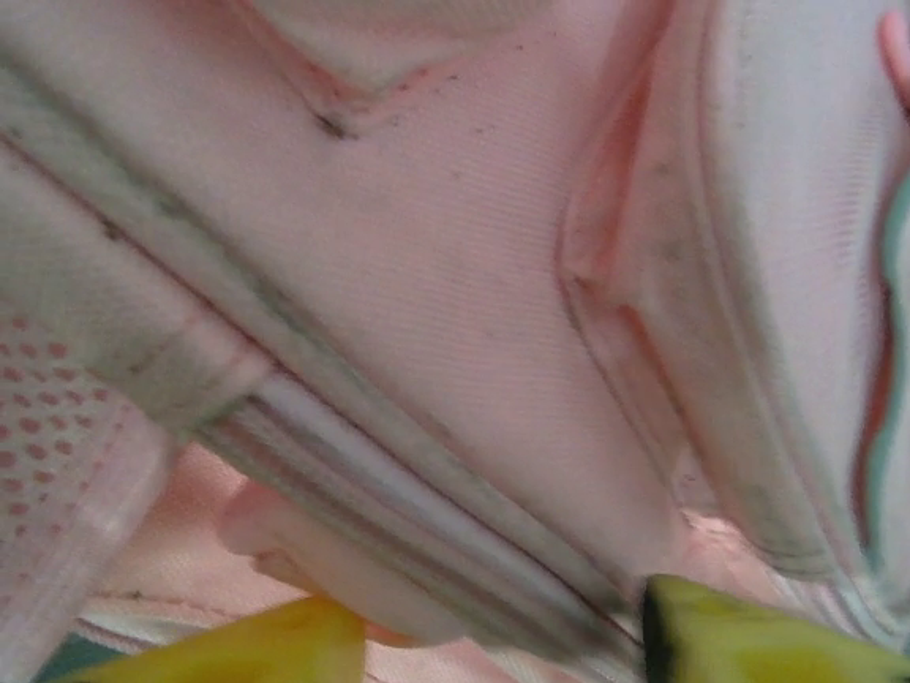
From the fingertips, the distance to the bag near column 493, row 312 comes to two inches.
